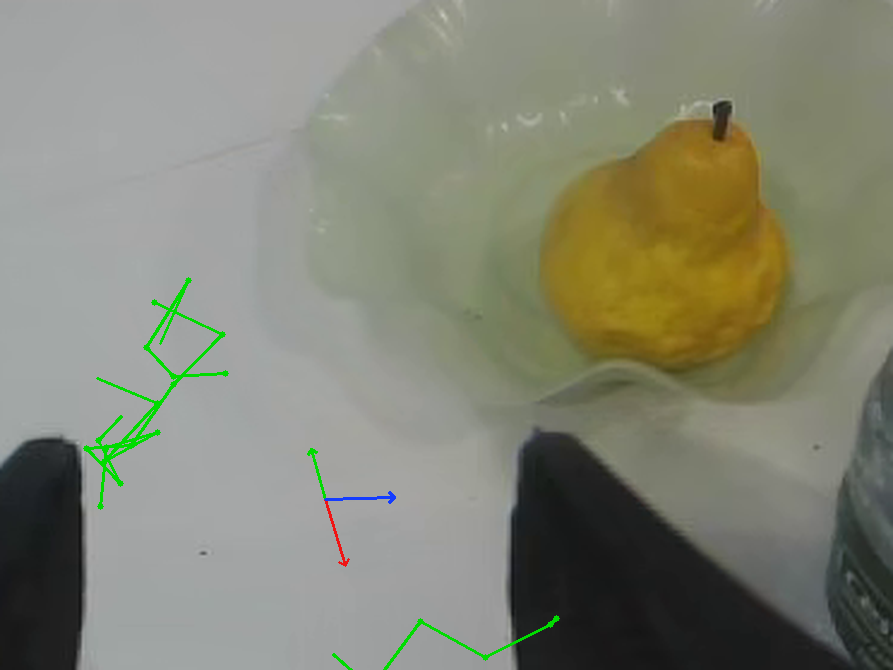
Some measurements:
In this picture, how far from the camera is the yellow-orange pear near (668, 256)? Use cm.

35.0 cm

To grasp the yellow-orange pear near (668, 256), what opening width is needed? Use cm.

7.2 cm

